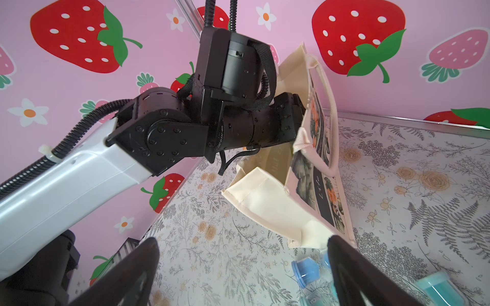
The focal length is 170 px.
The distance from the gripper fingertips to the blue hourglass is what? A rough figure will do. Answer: 32cm
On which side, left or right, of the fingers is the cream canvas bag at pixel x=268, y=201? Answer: Right
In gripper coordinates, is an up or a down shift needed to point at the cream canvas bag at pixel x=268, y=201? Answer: Down
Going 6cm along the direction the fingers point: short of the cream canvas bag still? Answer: Yes
